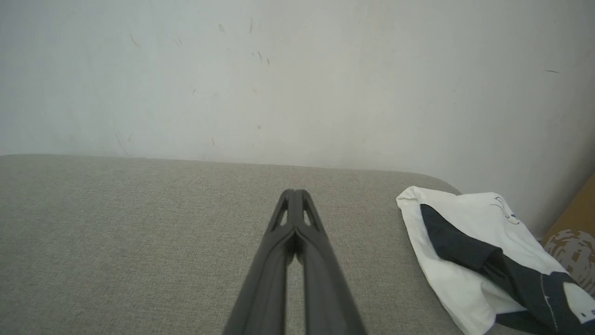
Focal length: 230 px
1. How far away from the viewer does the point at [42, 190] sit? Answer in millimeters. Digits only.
342
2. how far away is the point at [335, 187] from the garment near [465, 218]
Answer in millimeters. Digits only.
191
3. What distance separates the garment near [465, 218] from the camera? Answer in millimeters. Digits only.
298
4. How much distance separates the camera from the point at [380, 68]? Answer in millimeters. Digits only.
510
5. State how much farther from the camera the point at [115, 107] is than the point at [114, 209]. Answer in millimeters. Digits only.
273
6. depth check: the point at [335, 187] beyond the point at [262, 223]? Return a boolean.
True
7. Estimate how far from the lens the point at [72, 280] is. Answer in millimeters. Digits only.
214
